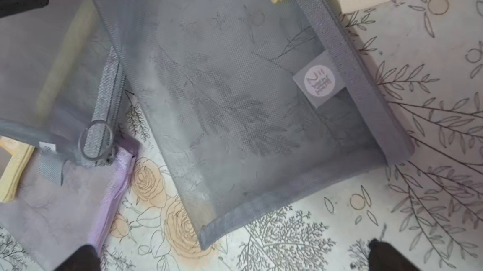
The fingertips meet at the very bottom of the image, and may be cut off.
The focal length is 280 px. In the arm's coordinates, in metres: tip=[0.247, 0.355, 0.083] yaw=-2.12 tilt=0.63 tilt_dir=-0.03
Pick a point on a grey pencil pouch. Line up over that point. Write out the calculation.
Grey pencil pouch: at (226, 73)
Going straight down, the gripper lands at: (275, 208)
Gap right in the picture: about -0.029 m
Gap up in the picture: about 0.072 m
Picture right, in the arm's axes = (cos(yaw), sin(yaw)) = (cos(-2.12), sin(-2.12)) = (-0.522, -0.853)
Picture up, in the arm's axes = (-sin(yaw), cos(yaw)) = (0.853, -0.522)
Move = gap right * picture right + gap up * picture up = -0.029 * (-0.522, -0.853) + 0.072 * (0.853, -0.522) = (0.077, -0.013) m
Target = tip + move = (0.247, 0.355) + (0.077, -0.013) = (0.324, 0.342) m
Length of the move = sqrt(0.077^2 + (-0.013)^2) = 0.078 m
Lined up before moving (within 0.02 m)? 0.078 >= 0.02, so no
